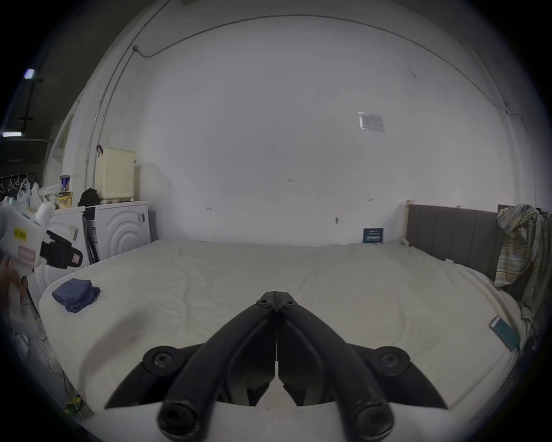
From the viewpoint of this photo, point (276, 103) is 41.9 in away.
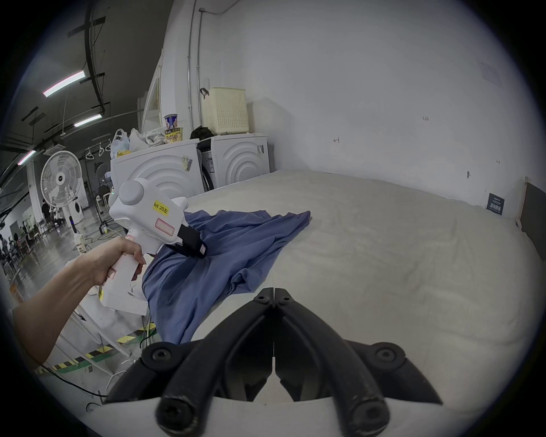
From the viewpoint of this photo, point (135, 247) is 7.1 in away.
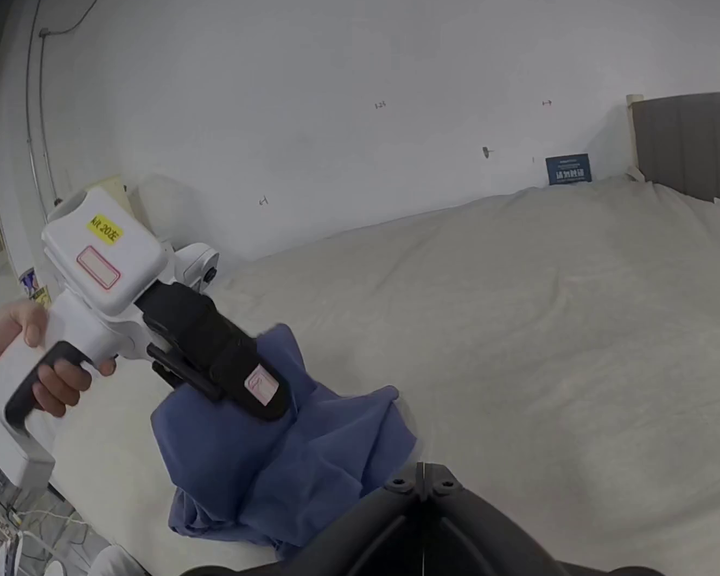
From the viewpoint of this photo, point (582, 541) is 4.1 in away.
